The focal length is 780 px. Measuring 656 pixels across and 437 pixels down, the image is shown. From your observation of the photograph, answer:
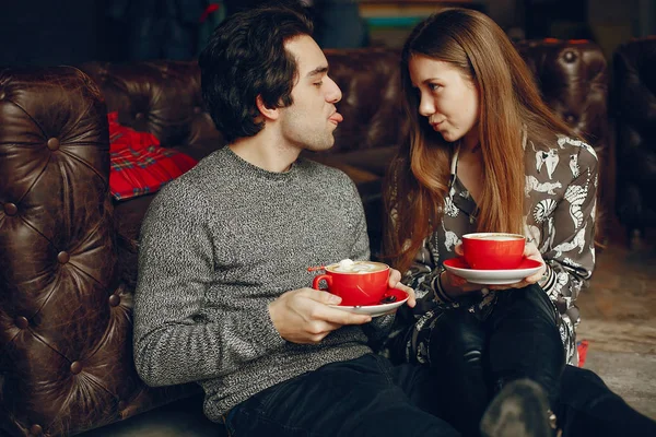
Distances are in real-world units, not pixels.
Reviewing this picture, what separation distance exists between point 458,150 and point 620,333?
1.23 m

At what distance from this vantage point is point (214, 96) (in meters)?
1.93

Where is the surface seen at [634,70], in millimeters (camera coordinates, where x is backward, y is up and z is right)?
(-3730, 707, 1463)

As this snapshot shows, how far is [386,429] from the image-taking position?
1536 millimetres

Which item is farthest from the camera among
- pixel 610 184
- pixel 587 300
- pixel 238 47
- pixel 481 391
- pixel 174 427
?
pixel 610 184

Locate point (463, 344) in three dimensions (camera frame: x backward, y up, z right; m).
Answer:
(-1.67, -0.27, 0.29)

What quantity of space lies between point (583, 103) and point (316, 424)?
247cm

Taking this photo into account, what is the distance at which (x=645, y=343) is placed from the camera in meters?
2.82

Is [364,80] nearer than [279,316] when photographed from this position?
No

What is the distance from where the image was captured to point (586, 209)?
198cm

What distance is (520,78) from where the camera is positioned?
204 cm

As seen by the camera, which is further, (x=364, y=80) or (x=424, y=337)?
(x=364, y=80)

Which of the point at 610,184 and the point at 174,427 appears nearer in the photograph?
the point at 174,427

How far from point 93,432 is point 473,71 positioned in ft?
4.78

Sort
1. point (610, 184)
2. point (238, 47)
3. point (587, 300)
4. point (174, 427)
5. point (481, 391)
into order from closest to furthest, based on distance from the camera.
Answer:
1. point (481, 391)
2. point (238, 47)
3. point (174, 427)
4. point (587, 300)
5. point (610, 184)

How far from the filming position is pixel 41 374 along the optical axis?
1.83 meters

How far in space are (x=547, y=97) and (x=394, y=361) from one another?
1981mm

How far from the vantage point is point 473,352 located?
1.65 metres

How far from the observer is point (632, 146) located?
379 cm

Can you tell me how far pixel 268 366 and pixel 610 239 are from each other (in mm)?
2992

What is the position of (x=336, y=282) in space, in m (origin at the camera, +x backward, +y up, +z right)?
(-1.54, -0.13, 0.02)

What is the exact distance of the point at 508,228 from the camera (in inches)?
76.6

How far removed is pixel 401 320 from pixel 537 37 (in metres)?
6.61
